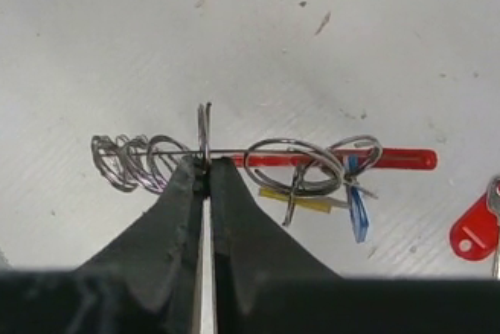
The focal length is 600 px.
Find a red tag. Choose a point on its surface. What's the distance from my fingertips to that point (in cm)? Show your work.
Where the fingertips would meet: pixel (208, 167), depth ~ 14.9 cm
Red tag: pixel (474, 237), depth ~ 30.4 cm
Ahead = object depth - fingertip depth = 30.4 - 14.9 = 15.5 cm
Right of the fingertips ~ 13.6 cm
Down from the fingertips ~ 5.4 cm
Distance = sqrt(ahead**2 + right**2 + down**2) = sqrt(15.5**2 + 13.6**2 + 5.4**2) = 21.3 cm
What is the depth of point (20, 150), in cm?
36.2
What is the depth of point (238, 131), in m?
0.337
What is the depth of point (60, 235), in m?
0.349
